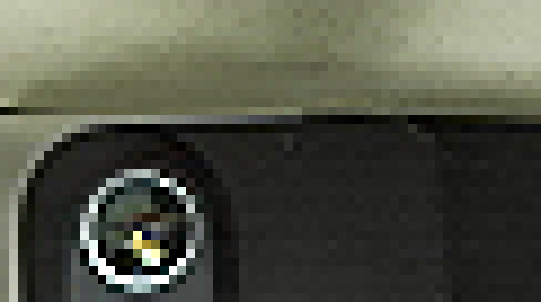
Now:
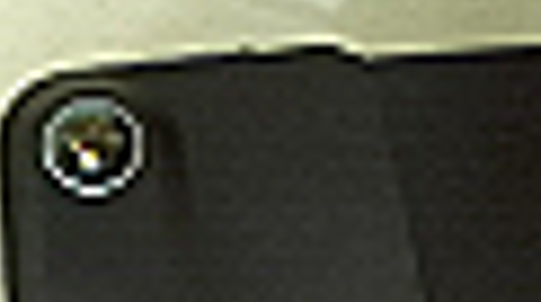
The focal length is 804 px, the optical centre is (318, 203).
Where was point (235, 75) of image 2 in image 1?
[297, 145]
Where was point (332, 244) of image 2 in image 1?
out of view
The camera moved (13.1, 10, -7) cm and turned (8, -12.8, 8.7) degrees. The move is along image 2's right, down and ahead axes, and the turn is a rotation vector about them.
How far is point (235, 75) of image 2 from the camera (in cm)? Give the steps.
In image 1: (297, 145)
Lens distortion: small
Corrected for the turn = (297, 145) rotated by (-8, 12.8, -8.7) degrees = (478, 247)
Disparity in x = 478 - 235 = 243 px
Pixels from centre = 478 - 318 = 160 px
Depth = (focal length * move right - pixels from centre * move ahead) / disparity = (804 * 13.1 - 160 * (-7)) / 243 = (10532.4 - (-1120)) / 243 = 11652.4 / 243 = 48.0 cm
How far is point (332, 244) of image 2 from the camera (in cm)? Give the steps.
In image 1: out of view, so can't triangulate
Depth by eye ~ 45.2 cm
